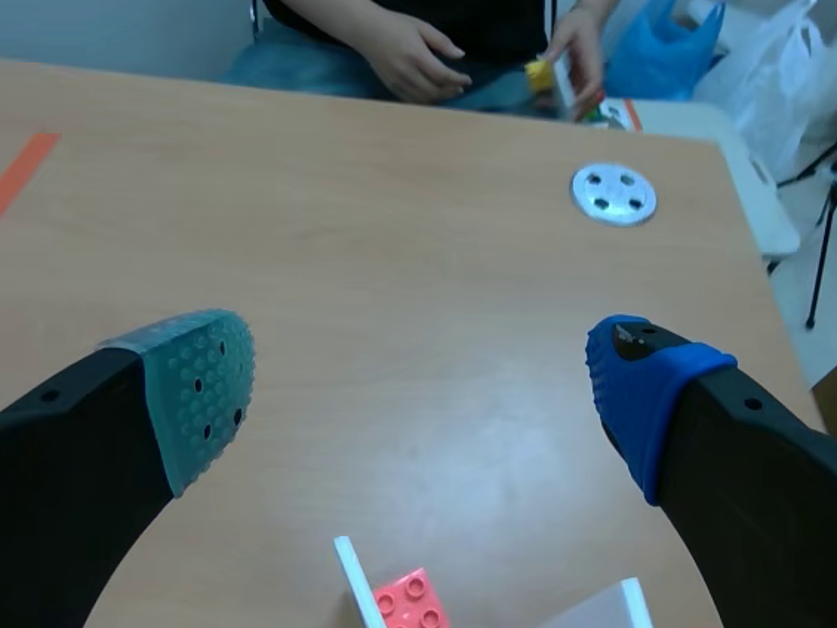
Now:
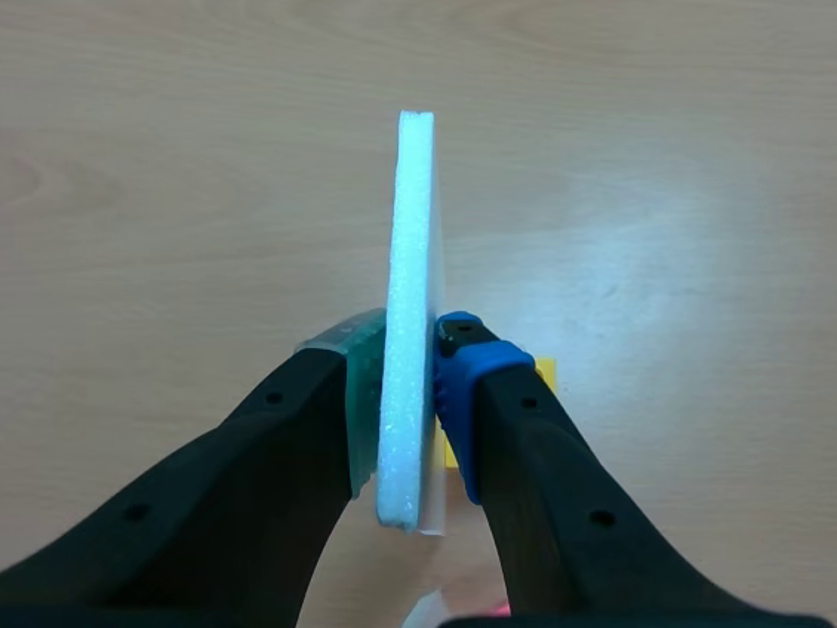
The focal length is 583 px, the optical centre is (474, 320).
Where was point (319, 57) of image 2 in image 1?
[310, 262]
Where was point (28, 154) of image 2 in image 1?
[126, 313]
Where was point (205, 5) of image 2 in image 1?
[240, 226]
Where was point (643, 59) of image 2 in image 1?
[504, 273]
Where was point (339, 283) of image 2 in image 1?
[315, 398]
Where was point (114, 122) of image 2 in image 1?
[181, 295]
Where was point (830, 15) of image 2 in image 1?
[616, 251]
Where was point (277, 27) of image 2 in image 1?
[285, 242]
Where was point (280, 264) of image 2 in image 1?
[280, 385]
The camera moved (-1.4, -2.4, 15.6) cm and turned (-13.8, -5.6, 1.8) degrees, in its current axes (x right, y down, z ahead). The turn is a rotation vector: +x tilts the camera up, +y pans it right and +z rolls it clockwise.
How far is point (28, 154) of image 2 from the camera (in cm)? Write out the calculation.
Same point in image 1: (126, 313)
Lens distortion: too large to triangulate
Depth by eye ≈ 22.9 cm
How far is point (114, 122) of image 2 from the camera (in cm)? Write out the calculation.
Same point in image 1: (181, 295)
Lens distortion: small
With the camera's turn undone = (181, 295) rotated by (13.8, 5.6, -1.8) degrees = (237, 163)
Shift in x = 237 - 114 = 123 px
Pixels from centre = 237 - 474 = -237 px
Depth = (focal length × move right - pixels from centre × move ahead) / shift = (583 × (-1.4) - (-237) × 15.6) / 123 = (-816.2 - (-3697.2)) / 123 = 2881 / 123 = 23.4 cm
